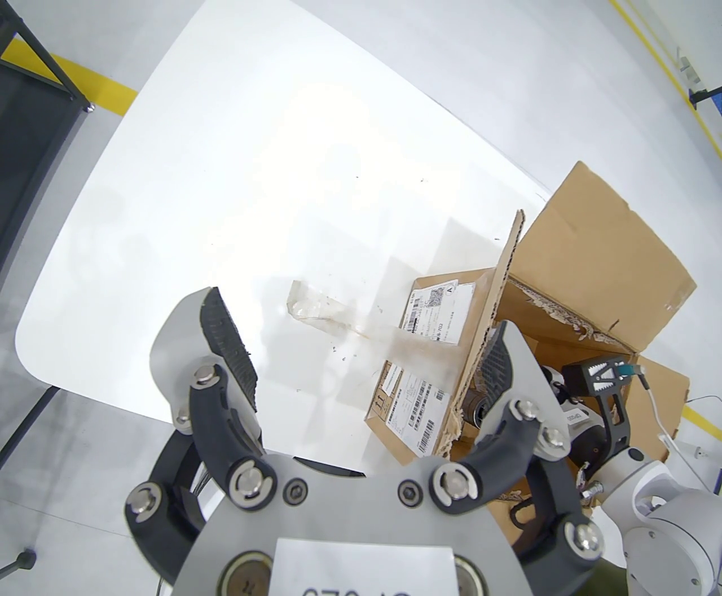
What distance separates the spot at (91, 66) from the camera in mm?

It's 756 mm away.

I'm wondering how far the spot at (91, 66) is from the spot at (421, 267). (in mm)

Roughly 1220 mm in a straight line.

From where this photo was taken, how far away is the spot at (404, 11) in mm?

1090 mm or so.

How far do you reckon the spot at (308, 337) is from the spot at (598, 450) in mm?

About 372 mm, straight-line.

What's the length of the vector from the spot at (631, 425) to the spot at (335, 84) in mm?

Around 660 mm.

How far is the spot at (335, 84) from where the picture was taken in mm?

It's roughly 385 mm from the lens.

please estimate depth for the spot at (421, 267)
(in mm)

The spot at (421, 267) sits about 438 mm away.

